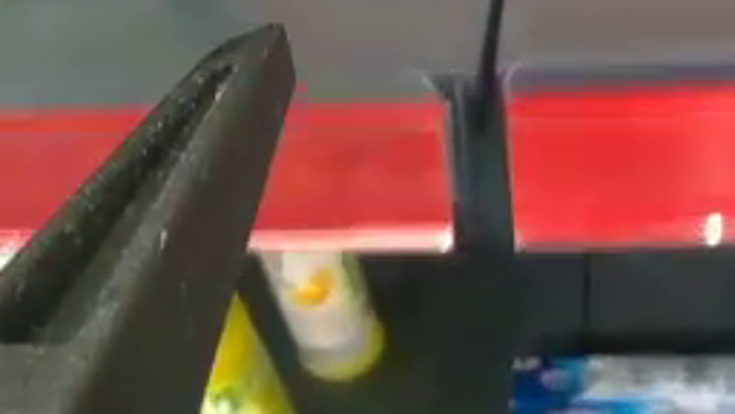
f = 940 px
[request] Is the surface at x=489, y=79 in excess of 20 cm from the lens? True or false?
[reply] true
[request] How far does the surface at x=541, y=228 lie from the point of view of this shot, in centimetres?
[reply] 24.2 cm
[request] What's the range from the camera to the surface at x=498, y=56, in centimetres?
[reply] 23.5 cm
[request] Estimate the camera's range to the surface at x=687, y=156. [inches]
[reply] 8.9 in
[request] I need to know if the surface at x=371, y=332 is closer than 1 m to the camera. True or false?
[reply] true
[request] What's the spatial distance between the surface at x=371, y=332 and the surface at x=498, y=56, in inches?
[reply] 17.3 in
